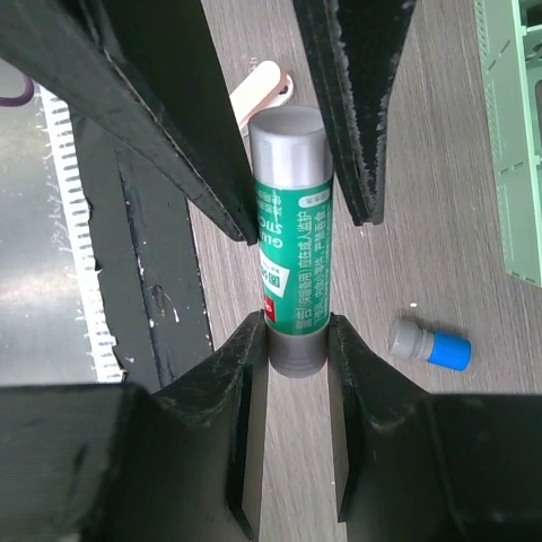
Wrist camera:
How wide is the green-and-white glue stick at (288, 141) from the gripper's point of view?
0.018 m
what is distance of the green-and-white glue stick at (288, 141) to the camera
0.091 m
